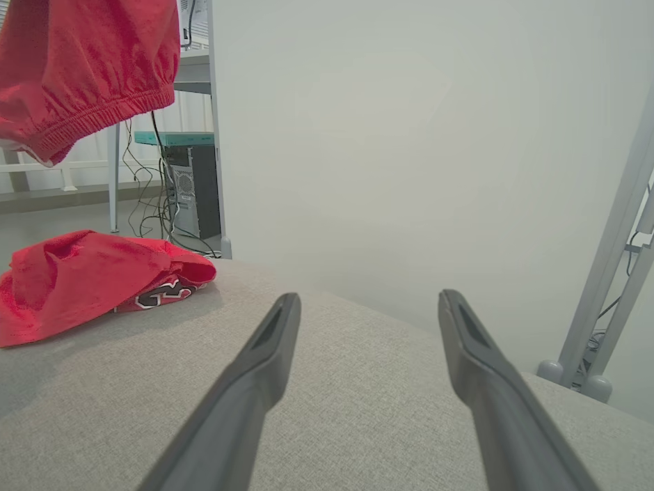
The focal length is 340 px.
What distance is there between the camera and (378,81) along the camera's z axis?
65.6 cm

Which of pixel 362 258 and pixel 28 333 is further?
pixel 362 258

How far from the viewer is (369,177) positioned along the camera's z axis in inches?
28.42

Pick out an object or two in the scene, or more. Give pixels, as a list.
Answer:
- red garment [79,62]

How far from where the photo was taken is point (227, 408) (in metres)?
0.069

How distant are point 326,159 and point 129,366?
580 millimetres

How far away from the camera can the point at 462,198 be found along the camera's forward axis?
0.602 meters

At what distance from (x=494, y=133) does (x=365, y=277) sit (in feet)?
1.328

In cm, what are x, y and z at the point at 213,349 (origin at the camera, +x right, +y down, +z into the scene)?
(-10.8, 10.1, 34.6)

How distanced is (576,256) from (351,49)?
22.00 inches

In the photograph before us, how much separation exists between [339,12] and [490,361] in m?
0.771

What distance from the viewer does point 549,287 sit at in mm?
537

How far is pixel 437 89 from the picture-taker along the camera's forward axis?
58.7 centimetres

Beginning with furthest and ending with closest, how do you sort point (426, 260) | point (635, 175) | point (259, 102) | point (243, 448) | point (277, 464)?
point (259, 102) > point (426, 260) > point (635, 175) > point (277, 464) > point (243, 448)

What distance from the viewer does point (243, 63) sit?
89.0cm

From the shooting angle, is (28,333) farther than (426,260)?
No

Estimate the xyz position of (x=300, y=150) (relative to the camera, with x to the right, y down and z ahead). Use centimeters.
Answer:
(-6.0, -22.3, 83.0)

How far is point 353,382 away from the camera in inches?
12.05
